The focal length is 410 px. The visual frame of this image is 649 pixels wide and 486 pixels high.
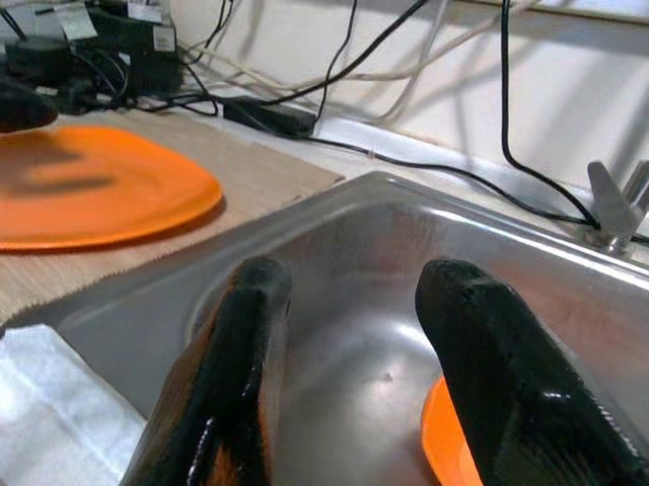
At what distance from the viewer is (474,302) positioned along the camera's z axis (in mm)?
75

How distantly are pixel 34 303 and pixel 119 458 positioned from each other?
11.1 centimetres

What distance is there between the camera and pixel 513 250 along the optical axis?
41.9 centimetres

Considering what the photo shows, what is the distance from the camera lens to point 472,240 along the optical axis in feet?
1.426

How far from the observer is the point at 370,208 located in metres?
0.426

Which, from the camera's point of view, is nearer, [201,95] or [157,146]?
[157,146]

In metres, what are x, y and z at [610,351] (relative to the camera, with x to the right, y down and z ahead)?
(0.281, 0.114, 0.395)

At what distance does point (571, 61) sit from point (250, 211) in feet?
1.228

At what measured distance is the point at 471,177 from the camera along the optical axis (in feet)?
1.676

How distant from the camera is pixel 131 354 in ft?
0.634

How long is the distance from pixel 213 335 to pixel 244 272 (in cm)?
2.1

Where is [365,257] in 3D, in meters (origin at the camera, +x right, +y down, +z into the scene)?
(0.045, 0.023, 0.442)

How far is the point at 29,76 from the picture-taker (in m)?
0.510

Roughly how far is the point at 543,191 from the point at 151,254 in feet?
1.420

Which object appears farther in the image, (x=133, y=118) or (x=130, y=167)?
(x=133, y=118)

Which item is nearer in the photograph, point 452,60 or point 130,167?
point 130,167

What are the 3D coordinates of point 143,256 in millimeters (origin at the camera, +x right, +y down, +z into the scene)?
(-120, 13, 267)

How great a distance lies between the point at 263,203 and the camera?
375 millimetres

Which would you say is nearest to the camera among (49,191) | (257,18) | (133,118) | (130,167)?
(49,191)

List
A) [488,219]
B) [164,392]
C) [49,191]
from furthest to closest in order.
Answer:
[488,219] > [49,191] > [164,392]

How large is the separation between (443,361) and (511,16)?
48.0 centimetres

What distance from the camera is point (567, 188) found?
47.1 cm

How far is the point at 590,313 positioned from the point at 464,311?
1.316 feet
